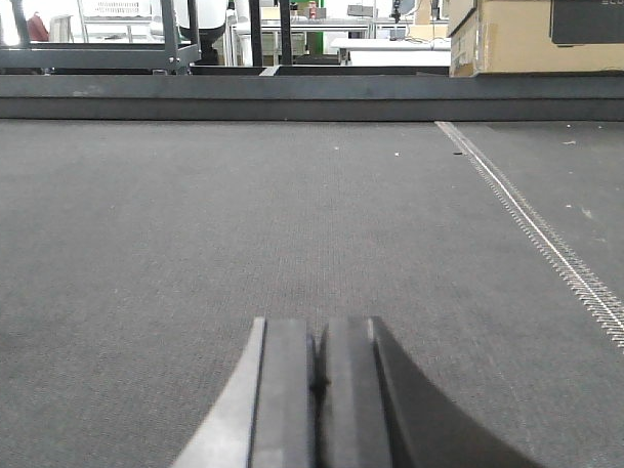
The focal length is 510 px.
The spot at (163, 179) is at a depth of 645 millimeters.
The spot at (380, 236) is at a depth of 492 millimeters.
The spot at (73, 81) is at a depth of 928 millimeters.
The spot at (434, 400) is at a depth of 84 millimeters.
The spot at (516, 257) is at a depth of 453 millimeters.
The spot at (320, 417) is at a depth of 85 millimeters.
